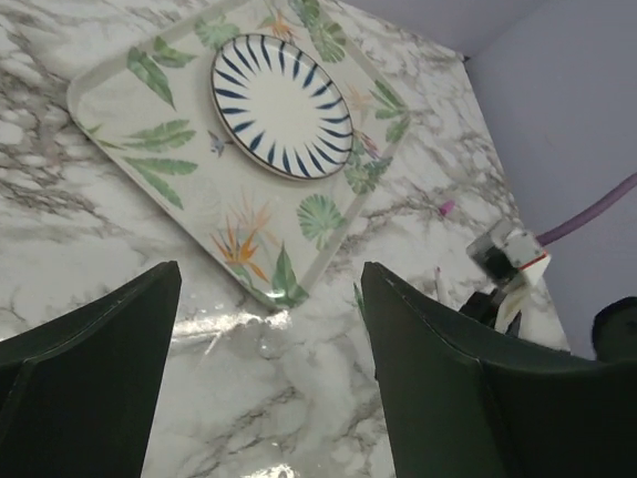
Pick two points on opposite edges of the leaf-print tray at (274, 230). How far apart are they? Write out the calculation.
Real size ≈ 30.6 cm
Edge pixels: (165, 30), (355, 215)
Apparent size = √((355 - 165)² + (215 - 30)²) = 265 px
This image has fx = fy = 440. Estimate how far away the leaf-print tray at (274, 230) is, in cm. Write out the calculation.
Distance from the camera = focal length · real size / apparent size = 440 · 30.6 / 265 = 50.8 cm
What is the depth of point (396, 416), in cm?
10.3
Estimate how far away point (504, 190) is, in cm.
80.7
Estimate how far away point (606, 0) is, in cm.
75.9
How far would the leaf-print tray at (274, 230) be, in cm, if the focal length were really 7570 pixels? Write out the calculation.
Distance from the camera = focal length · real size / apparent size = 7570 · 30.6 / 265 = 874.1 cm
